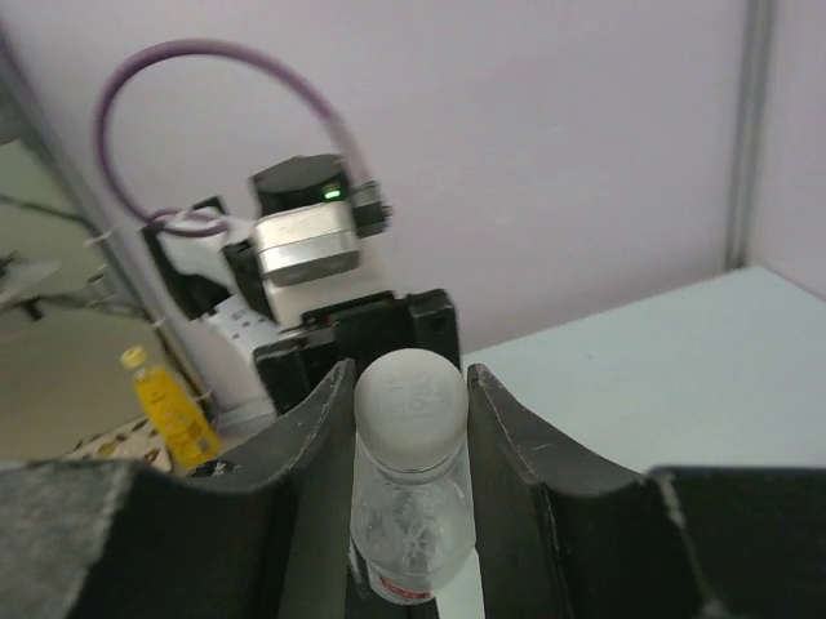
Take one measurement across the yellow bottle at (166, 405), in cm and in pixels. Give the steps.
Real size ~ 6.4 cm
Endpoints: (148, 418), (184, 393)
Apparent size = sqrt((184 - 148)**2 + (418 - 393)**2) = 44 px
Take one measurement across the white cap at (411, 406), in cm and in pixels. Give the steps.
Real size ~ 3.4 cm
Endpoints: (411, 350), (411, 471)
Apparent size = 471 - 350 = 121 px
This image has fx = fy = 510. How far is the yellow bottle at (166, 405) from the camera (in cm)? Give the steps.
Depth = focal length * real size / apparent size = 510 * 6.4 / 44 = 74.2 cm
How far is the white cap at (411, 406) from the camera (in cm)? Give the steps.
Depth = focal length * real size / apparent size = 510 * 3.4 / 121 = 14.3 cm
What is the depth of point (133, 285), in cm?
78.5
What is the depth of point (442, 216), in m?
0.832
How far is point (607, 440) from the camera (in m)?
0.677
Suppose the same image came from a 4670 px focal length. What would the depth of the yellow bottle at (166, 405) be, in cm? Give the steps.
Depth = focal length * real size / apparent size = 4670 * 6.4 / 44 = 679.3 cm
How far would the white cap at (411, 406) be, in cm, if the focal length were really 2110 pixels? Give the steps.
Depth = focal length * real size / apparent size = 2110 * 3.4 / 121 = 59.3 cm
